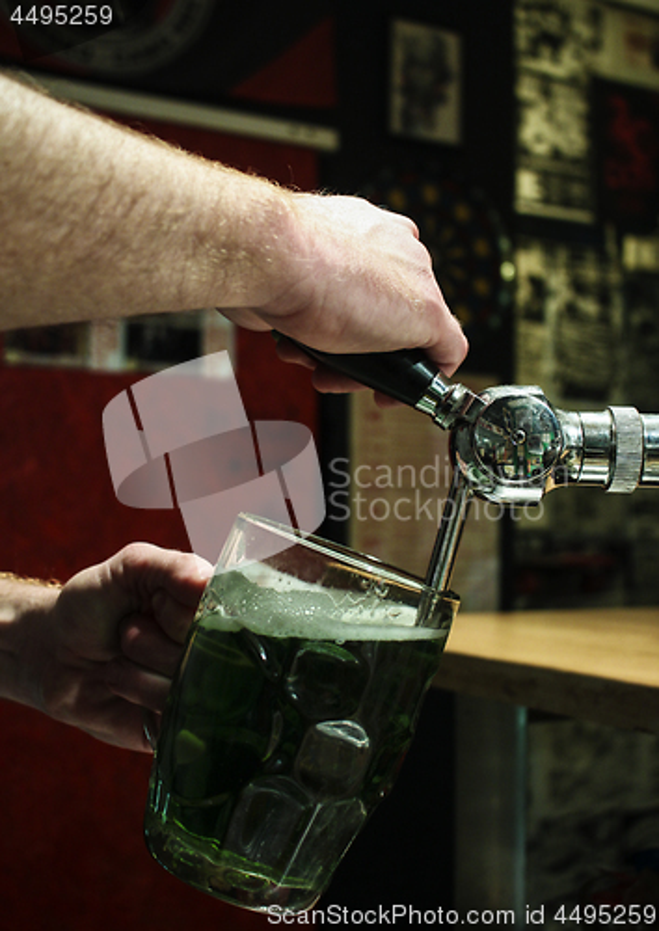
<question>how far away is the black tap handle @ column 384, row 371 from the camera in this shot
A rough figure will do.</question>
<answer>around 57 cm</answer>
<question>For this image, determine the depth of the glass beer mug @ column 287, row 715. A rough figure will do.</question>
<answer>around 52 cm</answer>
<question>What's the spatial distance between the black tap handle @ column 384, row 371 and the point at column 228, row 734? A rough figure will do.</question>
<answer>around 16 cm</answer>
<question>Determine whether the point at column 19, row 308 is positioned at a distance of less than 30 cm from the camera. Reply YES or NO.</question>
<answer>NO</answer>
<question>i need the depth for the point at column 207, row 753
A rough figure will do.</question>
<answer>around 52 cm</answer>
